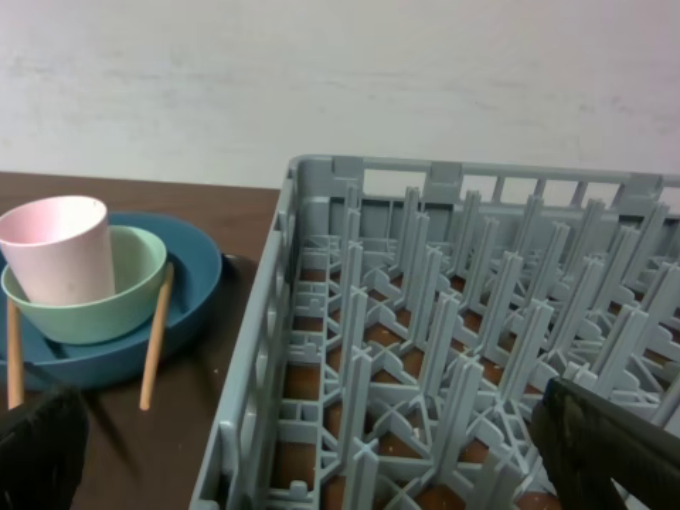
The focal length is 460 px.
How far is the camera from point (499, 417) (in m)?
0.296

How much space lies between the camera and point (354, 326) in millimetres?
280

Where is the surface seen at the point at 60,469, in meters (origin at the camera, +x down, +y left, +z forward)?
(0.040, 0.053, 0.082)

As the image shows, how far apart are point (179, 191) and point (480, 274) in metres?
0.393

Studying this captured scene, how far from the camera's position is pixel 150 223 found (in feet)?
1.328

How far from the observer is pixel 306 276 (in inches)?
17.05

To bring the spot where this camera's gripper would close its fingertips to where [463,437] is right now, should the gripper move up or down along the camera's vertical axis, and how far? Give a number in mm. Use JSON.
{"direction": "down", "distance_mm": 61}

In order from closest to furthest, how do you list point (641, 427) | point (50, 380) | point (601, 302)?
point (641, 427) < point (50, 380) < point (601, 302)

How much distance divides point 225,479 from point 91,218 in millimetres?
240

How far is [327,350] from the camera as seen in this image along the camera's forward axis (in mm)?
344

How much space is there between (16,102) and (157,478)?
0.545 meters

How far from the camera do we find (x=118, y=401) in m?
0.294

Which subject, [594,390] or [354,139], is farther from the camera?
[354,139]

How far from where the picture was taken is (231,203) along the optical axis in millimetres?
569

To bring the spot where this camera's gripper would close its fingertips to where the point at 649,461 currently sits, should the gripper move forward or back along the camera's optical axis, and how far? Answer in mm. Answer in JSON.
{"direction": "back", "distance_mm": 24}

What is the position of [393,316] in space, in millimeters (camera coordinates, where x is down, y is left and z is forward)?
(49, -41, 369)

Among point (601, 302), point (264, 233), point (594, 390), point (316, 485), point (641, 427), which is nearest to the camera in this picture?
point (641, 427)

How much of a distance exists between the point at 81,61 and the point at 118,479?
0.500 meters

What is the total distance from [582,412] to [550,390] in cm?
1.1

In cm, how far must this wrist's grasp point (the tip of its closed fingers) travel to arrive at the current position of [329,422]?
20.4

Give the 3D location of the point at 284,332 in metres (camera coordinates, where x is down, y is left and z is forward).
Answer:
(0.053, 0.039, 0.317)

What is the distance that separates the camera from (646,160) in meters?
0.615

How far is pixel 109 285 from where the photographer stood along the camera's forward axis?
33.2 cm

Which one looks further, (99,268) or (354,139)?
(354,139)

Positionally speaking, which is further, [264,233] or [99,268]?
[264,233]

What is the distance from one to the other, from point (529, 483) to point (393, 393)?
0.291ft

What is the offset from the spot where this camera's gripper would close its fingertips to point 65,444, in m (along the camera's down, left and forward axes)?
(0.002, 0.045, -0.011)
